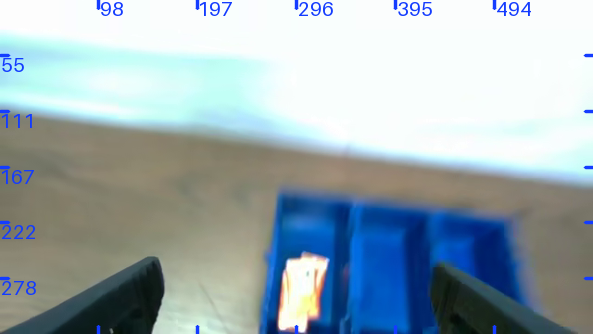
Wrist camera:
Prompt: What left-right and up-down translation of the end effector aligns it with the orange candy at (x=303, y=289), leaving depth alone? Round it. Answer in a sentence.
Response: The offset is 0.00 m right and 0.21 m down.

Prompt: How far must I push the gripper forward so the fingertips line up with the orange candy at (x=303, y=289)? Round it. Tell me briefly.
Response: Roughly 0.18 m.

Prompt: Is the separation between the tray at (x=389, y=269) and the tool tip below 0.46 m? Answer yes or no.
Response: Yes

